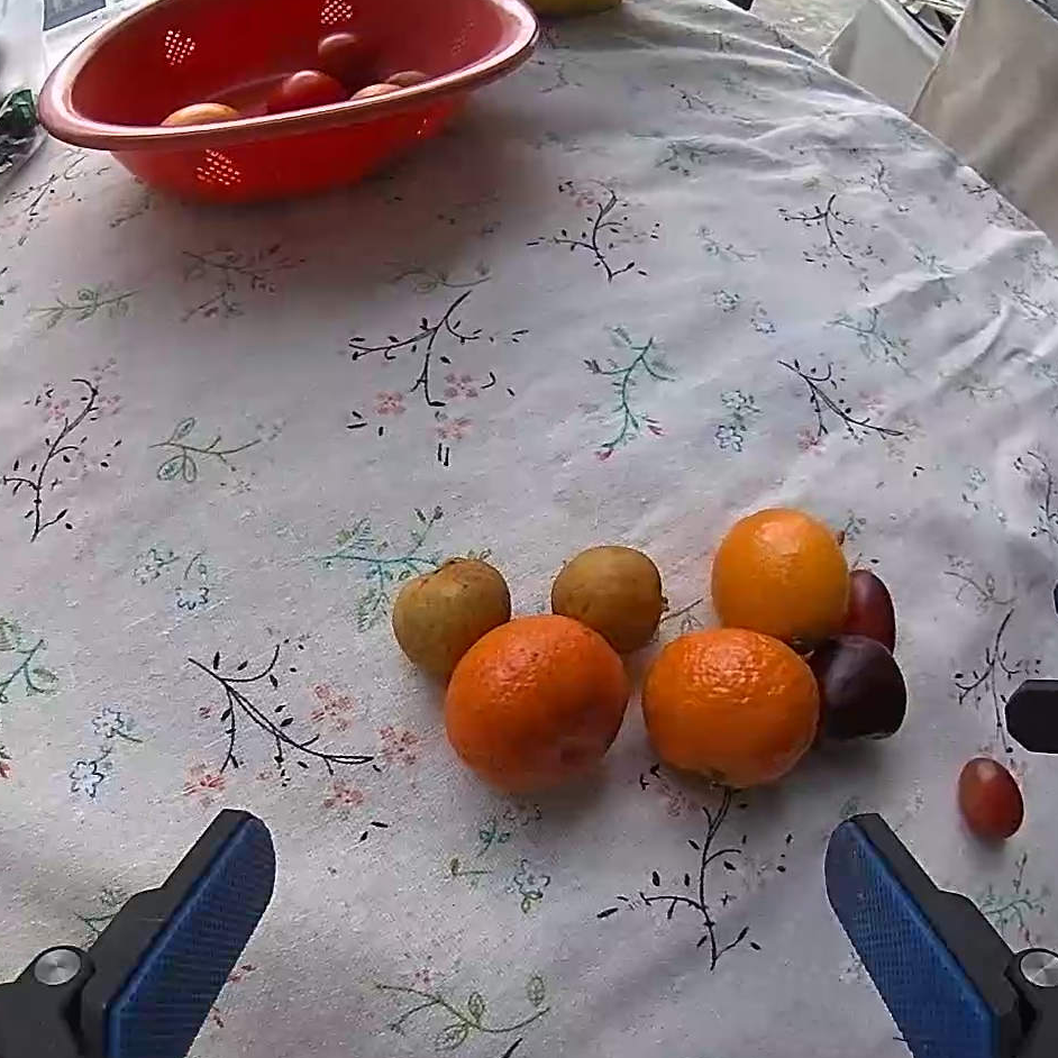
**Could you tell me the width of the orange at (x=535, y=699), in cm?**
~3.8 cm.

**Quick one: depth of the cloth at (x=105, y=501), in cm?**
~16.3 cm.

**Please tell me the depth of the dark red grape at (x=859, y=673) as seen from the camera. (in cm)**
~15.9 cm.

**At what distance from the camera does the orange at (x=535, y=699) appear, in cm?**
~13.3 cm.

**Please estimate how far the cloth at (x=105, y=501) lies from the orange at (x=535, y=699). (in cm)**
~13.4 cm.

